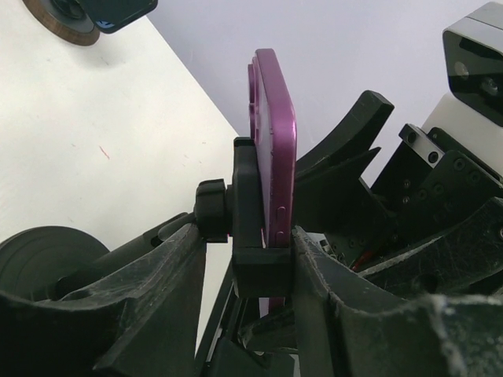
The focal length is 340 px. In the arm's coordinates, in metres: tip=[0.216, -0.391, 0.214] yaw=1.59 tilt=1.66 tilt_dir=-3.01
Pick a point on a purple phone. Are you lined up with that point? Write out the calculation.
Purple phone: pixel (270, 106)
Spot straight below the gripper: (26, 347)
Error right in the image ~ -0.045 m, ignoring height (the point only appears right of the landing spot because of the viewpoint)
Error up in the image ~ -0.008 m, ignoring height (the point only appears above the landing spot because of the viewpoint)
Image right, in the arm's axes = (cos(yaw), sin(yaw)) = (cos(1.59), sin(1.59)) = (-0.019, 1.000)
Image up, in the arm's axes = (-sin(yaw), cos(yaw)) = (-1.000, -0.019)
Move = error right * image right + error up * image up = -0.045 * (-0.019, 1.000) + (-0.008) * (-1.000, -0.019) = (0.009, -0.045) m
Target = tip + move = (0.216, -0.391) + (0.009, -0.045) = (0.225, -0.436) m
Distance to move = sqrt(0.009**2 + (-0.045)**2) = 0.046 m
Lined up (within 0.02 m)? 0.046 >= 0.02, so no
